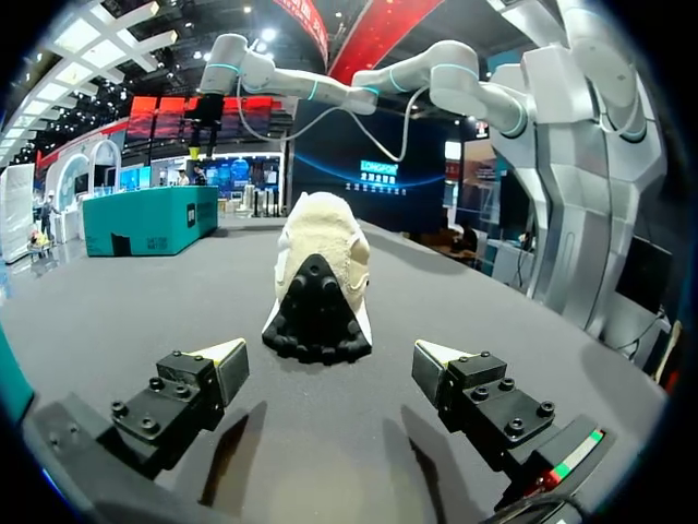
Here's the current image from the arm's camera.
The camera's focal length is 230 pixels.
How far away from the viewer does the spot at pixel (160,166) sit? 4.63 m
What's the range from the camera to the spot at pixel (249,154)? 5.46 m
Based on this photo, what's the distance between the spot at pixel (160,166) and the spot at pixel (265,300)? 7.23 m
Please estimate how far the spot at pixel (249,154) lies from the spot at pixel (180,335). 6.52 m
